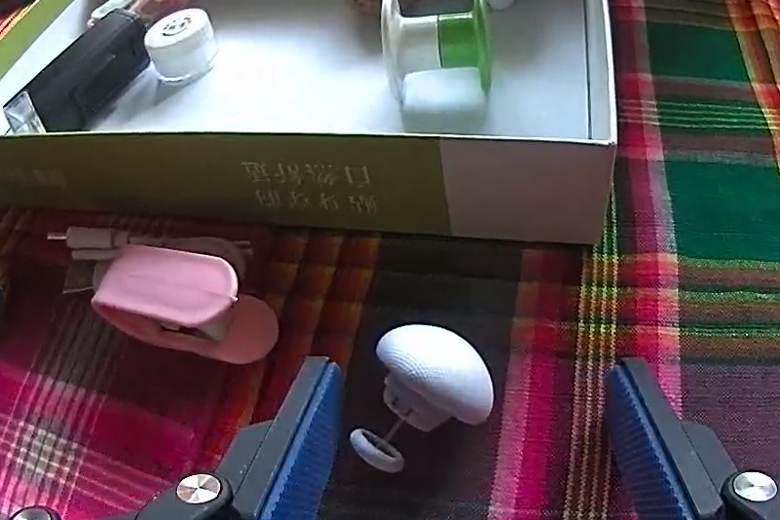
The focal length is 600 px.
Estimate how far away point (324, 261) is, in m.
0.153
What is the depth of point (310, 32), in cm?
21.9
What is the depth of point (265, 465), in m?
0.082
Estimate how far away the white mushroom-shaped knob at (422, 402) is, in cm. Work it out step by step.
True span ≈ 2.0 cm
Edge pixels: (385, 391), (484, 421)
Span in the image = √((484 - 385)² + (421 - 391)²) = 103 px
Depth = focal length · true span / span in the image = 600 · 2.0 / 103 = 11.7 cm
